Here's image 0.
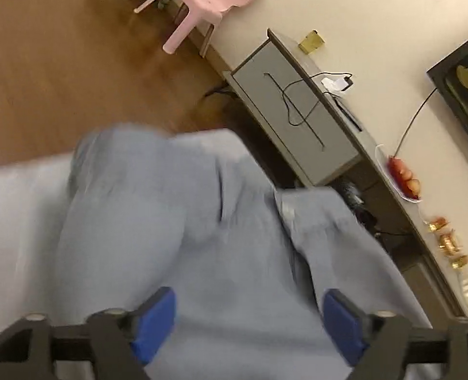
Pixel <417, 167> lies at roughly 156 centimeters from the camera.
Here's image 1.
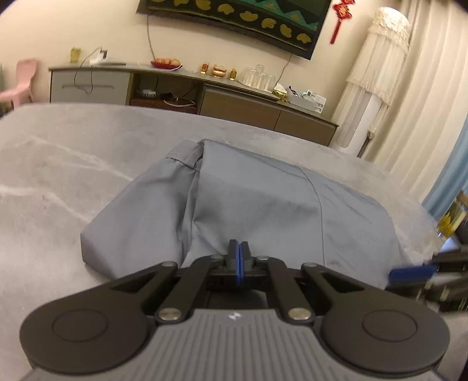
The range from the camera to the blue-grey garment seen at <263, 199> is 17 centimeters.
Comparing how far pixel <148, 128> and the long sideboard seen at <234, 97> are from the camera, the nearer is pixel <148, 128>.
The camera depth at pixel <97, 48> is 110 centimeters.
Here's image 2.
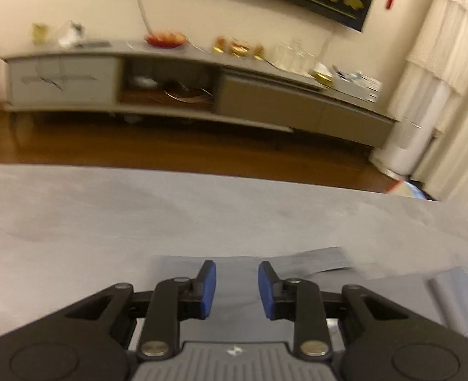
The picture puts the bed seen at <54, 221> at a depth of 22 centimeters.
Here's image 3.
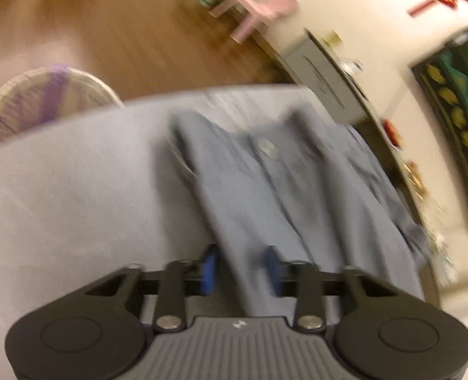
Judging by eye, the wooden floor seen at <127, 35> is 86 centimeters from the camera.
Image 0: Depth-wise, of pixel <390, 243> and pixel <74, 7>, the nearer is pixel <74, 7>.
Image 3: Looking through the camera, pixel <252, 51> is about 156 centimeters away.
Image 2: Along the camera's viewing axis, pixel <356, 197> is 40 centimeters out.
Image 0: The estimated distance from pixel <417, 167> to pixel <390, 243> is 39 centimeters.
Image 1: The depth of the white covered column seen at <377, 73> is 130 centimeters.
